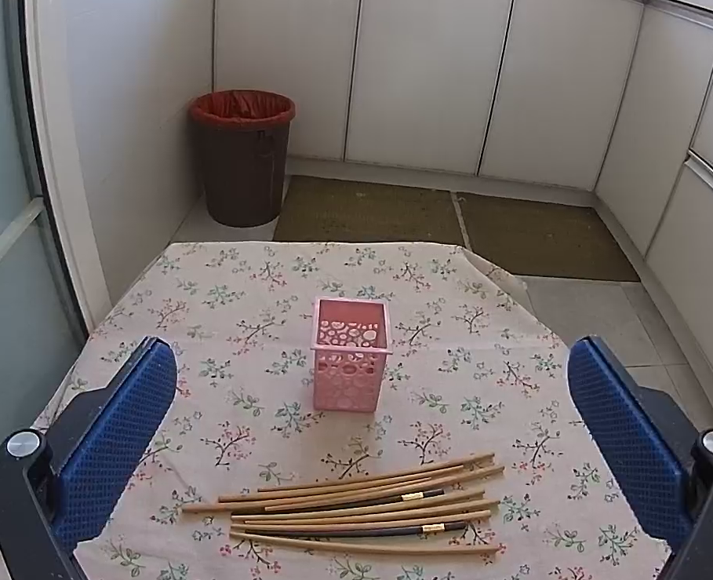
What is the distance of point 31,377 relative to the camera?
1.519 feet

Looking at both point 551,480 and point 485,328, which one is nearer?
point 551,480

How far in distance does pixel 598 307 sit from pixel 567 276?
128 mm

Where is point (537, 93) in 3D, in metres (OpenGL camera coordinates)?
(0.518, 0.545, -1.227)

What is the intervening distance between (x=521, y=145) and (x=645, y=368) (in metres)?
0.75

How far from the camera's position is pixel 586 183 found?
4.619ft

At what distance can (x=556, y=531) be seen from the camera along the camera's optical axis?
411 mm

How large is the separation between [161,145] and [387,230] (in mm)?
620

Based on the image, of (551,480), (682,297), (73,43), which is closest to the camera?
(551,480)

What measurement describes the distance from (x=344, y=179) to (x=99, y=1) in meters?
0.95

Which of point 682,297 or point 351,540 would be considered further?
point 682,297

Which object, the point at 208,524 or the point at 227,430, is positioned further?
the point at 227,430

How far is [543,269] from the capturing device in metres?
1.21

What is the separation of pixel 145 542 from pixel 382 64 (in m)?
1.21

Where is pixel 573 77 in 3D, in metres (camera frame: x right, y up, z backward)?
(0.624, 0.589, -1.184)

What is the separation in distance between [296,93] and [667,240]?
107.2 centimetres

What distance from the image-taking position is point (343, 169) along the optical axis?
56.48 inches

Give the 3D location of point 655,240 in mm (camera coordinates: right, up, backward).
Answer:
(770, 101, -1077)

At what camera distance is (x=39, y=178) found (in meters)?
0.42

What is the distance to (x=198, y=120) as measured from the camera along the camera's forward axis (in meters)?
1.06

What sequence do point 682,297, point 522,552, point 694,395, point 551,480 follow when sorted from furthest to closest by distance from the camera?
1. point 682,297
2. point 694,395
3. point 551,480
4. point 522,552

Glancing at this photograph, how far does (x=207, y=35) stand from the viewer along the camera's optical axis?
1.13 m

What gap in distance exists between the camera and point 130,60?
76.7cm
